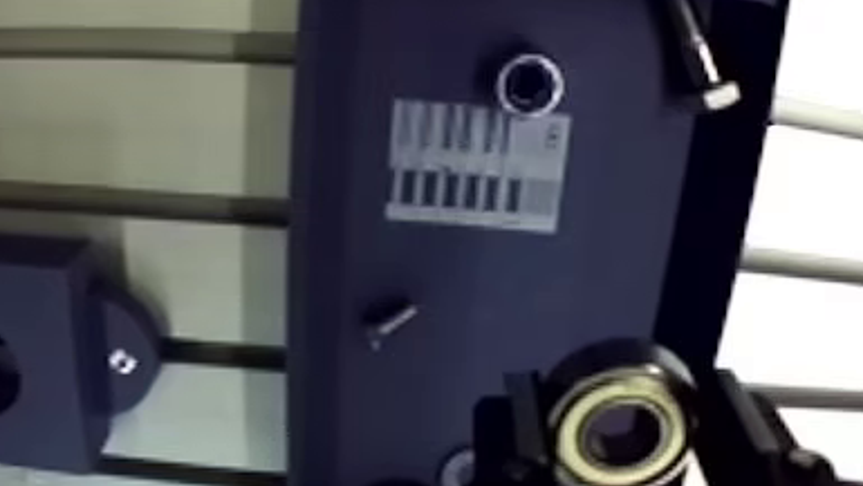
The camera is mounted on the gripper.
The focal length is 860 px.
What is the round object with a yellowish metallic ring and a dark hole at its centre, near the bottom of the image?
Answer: It appears to be a ball bearing.
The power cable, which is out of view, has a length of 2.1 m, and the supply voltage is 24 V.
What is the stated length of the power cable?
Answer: The stated length of the power cable is 2.1 m.
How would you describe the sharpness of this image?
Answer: Soft and somewhat blurry
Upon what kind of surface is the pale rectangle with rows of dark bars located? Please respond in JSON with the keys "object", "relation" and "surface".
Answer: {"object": "pale rectangle with rows of dark bars", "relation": "on", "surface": "dark bluish panel"}
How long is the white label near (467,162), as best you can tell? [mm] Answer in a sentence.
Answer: The overall length of the white label near (467,162) works out to 51 mm.
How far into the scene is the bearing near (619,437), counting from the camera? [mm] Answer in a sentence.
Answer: The photo places the bearing near (619,437) at a depth of 182 mm.
